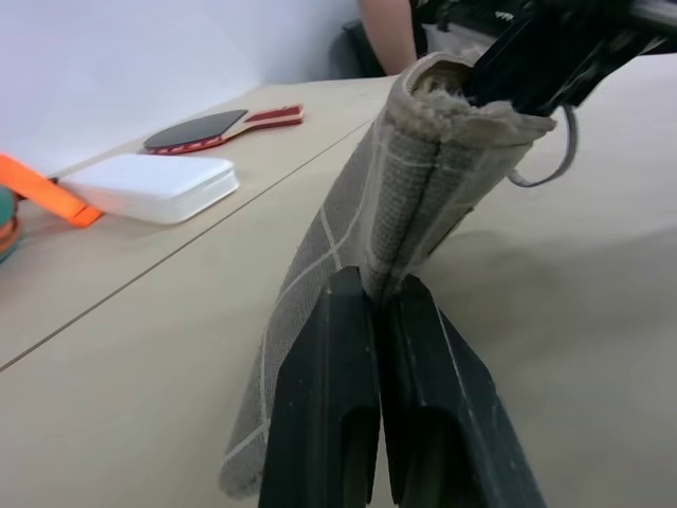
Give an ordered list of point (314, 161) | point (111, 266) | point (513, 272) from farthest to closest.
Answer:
1. point (314, 161)
2. point (111, 266)
3. point (513, 272)

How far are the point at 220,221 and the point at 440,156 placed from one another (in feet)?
0.993

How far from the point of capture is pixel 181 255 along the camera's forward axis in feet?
0.991

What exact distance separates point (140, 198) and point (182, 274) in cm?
11.1

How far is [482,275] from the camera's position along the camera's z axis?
220 mm

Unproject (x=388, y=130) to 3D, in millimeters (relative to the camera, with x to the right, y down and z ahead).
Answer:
(8, -19, 61)

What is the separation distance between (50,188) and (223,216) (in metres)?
0.183

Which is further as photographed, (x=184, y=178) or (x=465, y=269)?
(x=184, y=178)

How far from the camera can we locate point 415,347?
0.063m

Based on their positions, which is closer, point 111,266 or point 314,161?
point 111,266

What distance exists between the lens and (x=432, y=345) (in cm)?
6.4

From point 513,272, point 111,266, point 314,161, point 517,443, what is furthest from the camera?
point 314,161

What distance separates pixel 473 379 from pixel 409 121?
3.9cm

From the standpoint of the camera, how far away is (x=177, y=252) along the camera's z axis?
31.0 centimetres

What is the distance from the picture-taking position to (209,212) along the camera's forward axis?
0.357 metres

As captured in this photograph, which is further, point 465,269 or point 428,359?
point 465,269

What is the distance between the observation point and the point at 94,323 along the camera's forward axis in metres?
0.248

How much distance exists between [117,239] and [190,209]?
65 mm

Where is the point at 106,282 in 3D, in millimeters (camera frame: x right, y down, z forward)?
(-159, 18, 288)

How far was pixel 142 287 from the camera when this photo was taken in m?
0.274

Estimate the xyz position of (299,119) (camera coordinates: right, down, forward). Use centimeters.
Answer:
(-4.7, -18.2, 55.3)

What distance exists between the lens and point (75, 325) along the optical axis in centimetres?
25.0

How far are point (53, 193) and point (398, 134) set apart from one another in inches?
16.89
